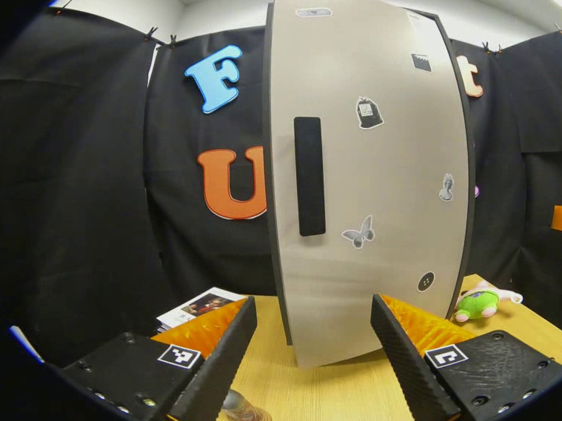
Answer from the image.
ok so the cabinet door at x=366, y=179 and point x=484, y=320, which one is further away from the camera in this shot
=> Point x=484, y=320.
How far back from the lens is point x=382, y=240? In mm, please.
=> 327 mm.
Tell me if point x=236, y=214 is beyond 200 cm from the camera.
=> Nope.
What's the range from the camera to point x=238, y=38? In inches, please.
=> 31.6 in.
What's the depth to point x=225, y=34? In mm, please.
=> 802 mm.
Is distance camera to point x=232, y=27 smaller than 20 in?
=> Nope.
